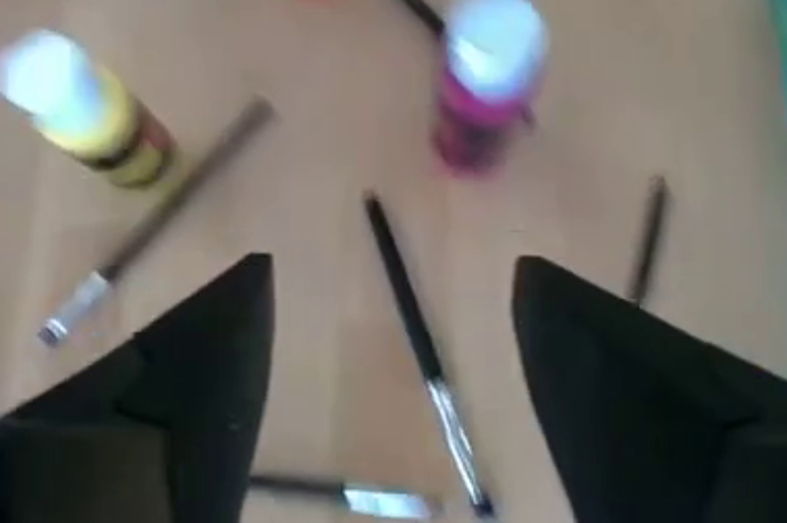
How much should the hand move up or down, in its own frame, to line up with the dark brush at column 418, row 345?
Down 10.5 cm.
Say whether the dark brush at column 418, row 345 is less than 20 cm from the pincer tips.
Yes.
